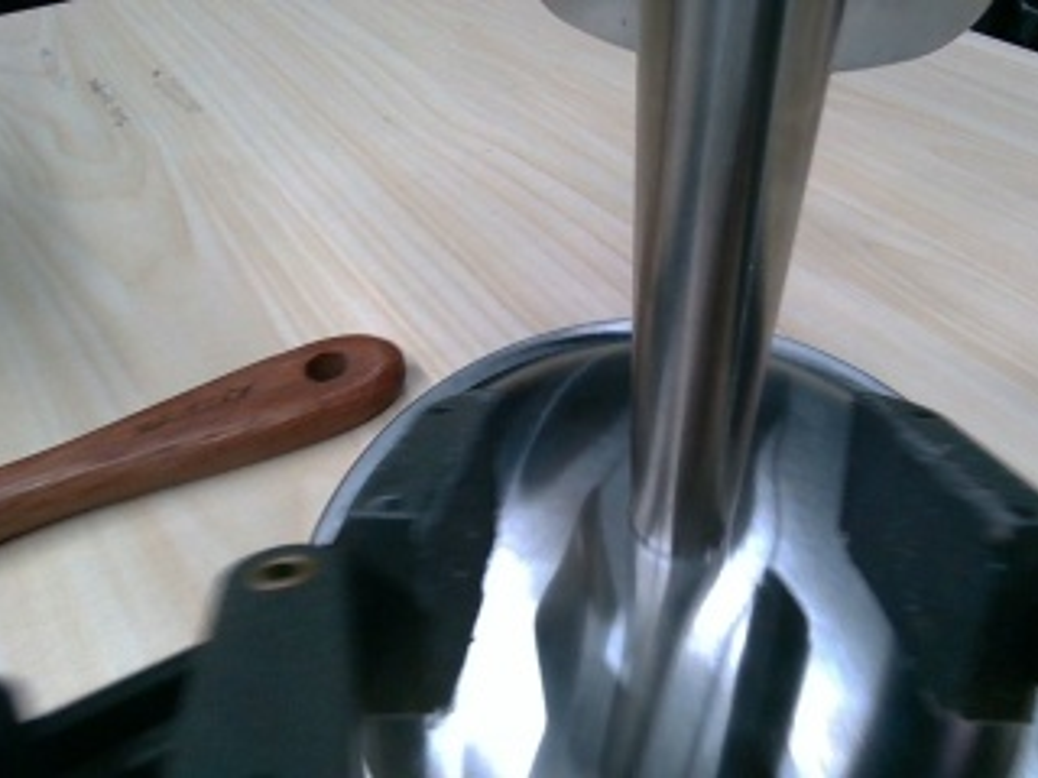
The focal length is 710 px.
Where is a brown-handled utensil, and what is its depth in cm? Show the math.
Location: (296, 397)
Endpoints: (138, 411), (164, 485)
Span in the image = sqrt((164 - 138)^2 + (485 - 411)^2) = 78 px
Actual span ≈ 1.7 cm
Distance from the camera = focal length * actual span / span in the image = 710 * 1.7 / 78 = 15.5 cm
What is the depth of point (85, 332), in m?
0.19
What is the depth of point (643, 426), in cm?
9.3
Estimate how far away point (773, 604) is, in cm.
10.5
